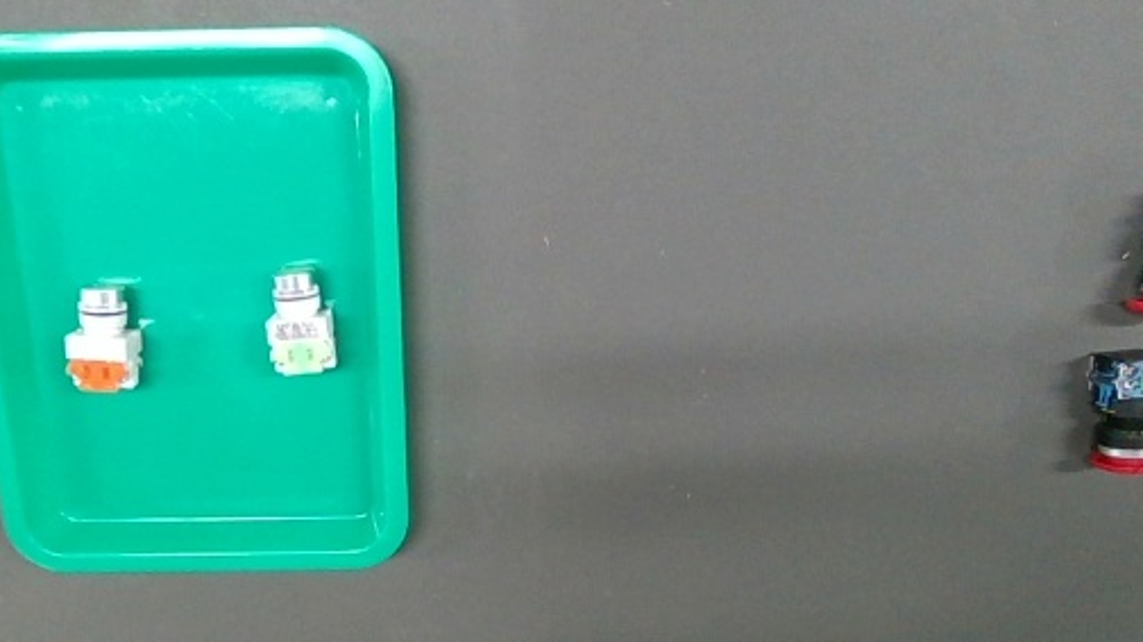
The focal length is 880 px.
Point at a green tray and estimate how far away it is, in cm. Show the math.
Pixel: (171, 164)
Endpoints: (159, 32), (179, 570)
Apparent span = sqrt((179 - 159)^2 + (570 - 32)^2) = 538 px
Physical span: about 33.3 cm
Depth = focal length * physical span / apparent span = 880 * 33.3 / 538 = 54.5 cm
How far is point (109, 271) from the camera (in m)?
0.55
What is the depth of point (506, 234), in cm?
54.6
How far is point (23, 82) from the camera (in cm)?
52.0
